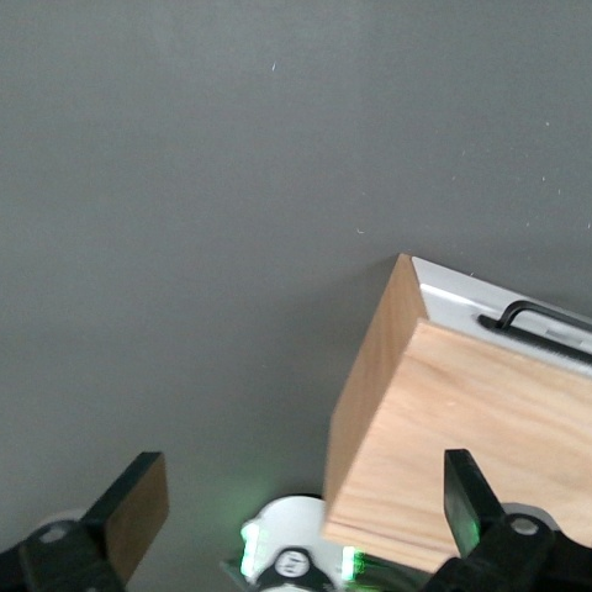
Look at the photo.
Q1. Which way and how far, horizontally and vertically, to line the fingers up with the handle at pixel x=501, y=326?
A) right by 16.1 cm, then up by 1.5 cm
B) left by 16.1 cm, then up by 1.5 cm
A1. A

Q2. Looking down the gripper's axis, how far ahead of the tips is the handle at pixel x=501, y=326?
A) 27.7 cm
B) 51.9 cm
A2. A

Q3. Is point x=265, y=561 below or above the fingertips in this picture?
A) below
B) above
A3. A

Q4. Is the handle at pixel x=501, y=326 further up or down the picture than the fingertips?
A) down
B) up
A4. B

